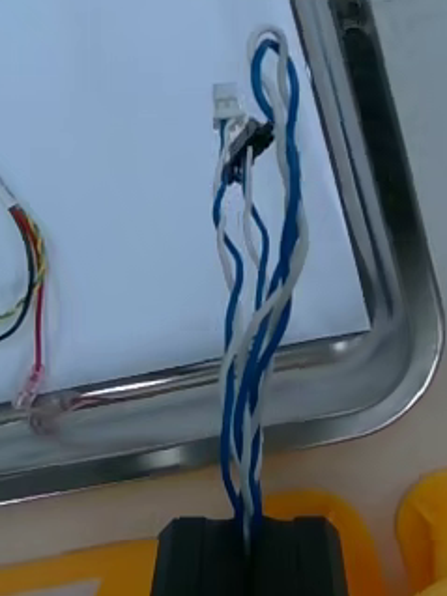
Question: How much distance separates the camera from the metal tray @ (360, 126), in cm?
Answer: 22.3 centimetres

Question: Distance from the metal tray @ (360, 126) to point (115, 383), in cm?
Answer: 14.0 centimetres

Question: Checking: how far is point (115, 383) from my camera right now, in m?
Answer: 0.295 metres

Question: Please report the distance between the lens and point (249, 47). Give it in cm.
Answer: 24.7 centimetres

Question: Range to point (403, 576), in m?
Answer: 0.309 metres

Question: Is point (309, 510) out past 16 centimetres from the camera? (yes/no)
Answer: Yes

